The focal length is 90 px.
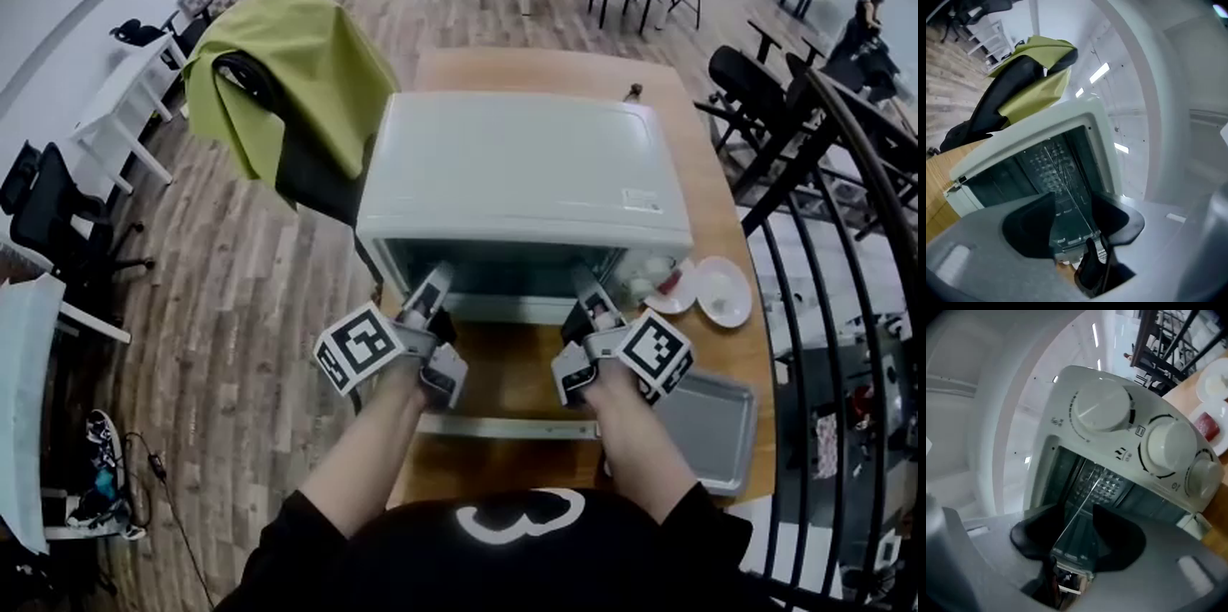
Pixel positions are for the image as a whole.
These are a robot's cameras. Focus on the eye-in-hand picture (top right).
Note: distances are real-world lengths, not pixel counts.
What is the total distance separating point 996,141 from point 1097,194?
115 mm

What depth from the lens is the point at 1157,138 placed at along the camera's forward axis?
101.6 cm

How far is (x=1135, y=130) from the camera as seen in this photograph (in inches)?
109.05

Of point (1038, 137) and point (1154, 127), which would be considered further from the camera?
point (1154, 127)

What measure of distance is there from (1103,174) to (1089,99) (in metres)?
0.097

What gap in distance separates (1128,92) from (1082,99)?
3.250 m

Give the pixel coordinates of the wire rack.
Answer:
(1069,189)

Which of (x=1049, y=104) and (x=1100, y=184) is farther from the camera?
(x=1049, y=104)

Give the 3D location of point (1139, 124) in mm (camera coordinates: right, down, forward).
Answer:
(2043, -851, 2503)

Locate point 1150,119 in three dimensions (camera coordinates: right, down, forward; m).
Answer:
(1.023, -0.429, 1.004)

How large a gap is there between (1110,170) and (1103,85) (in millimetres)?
4009

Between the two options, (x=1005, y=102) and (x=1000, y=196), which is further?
(x=1005, y=102)

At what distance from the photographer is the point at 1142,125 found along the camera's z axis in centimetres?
241.8

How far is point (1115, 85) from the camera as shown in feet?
8.253

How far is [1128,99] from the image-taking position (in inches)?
96.03

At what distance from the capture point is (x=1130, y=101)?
2379mm

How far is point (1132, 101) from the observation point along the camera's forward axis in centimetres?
232.8

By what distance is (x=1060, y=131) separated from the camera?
0.300ft
